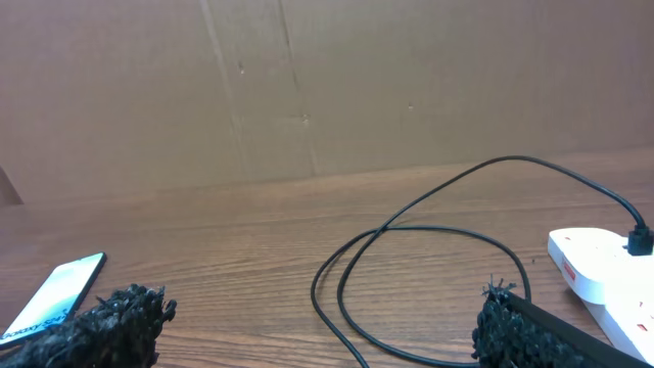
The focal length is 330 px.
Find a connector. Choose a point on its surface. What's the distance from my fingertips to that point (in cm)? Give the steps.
Where the fingertips would meet: at (323, 304), depth ≈ 9.5 cm
Connector: at (641, 236), depth ≈ 24.9 cm
Forward = object depth − fingertip depth = 24.9 − 9.5 = 15.4 cm
Right of the fingertips ≈ 24.1 cm
Down from the fingertips ≈ 0.6 cm
Distance = √(forward² + right² + down²) = √(15.4² + 24.1² + 0.6²) = 28.6 cm
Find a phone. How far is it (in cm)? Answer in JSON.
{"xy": [55, 302], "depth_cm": 43.1}
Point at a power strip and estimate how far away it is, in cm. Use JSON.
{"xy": [607, 275], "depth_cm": 25.6}
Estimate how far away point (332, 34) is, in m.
0.552
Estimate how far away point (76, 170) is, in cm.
78.4
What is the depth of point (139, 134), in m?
0.708
